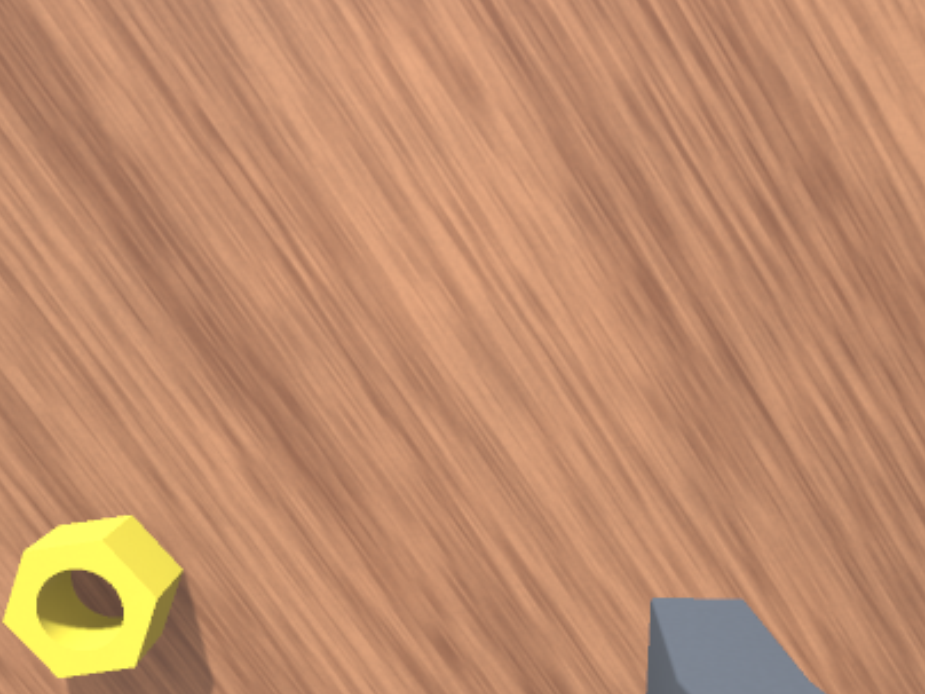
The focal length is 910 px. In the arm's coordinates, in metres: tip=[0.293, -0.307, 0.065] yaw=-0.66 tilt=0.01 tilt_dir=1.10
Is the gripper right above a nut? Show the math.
Nut: at (69, 619)
Spot straight below the gripper: (338, 526)
Error right in the image ≈ -0.038 m
Error up in the image ≈ -0.013 m
Image right, in the arm's axes = (cos(yaw), sin(yaw)) = (cos(-0.66), sin(-0.66)) = (0.790, -0.613)
Image up, in the arm's axes = (-sin(yaw), cos(yaw)) = (0.613, 0.790)
Move = error right × image right + error up × image up = -0.038 × (0.790, -0.613) + (-0.013) × (0.613, 0.790) = (-0.038, 0.013) m
Target = tip + move = (0.293, -0.307) + (-0.038, 0.013) = (0.255, -0.294) m
Distance to move = √((-0.038)² + 0.013²) = 0.040 m
Lined up (within 0.02 m)? 0.040 ≥ 0.02, so no
